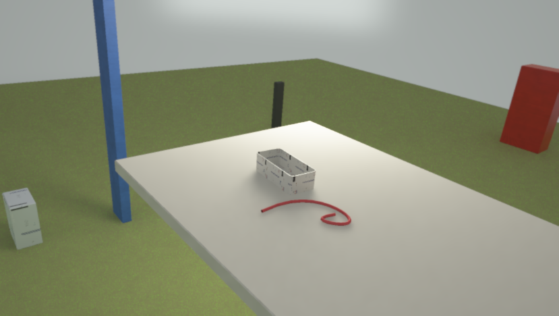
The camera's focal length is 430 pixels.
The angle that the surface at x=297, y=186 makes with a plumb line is 0°.
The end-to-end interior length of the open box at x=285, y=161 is 14.2 cm.
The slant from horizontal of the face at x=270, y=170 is 90°.
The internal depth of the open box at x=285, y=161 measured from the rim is 4.2 cm.
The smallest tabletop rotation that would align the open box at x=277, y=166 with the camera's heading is 35°.
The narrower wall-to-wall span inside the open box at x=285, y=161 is 6.5 cm.
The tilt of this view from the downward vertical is 67°.
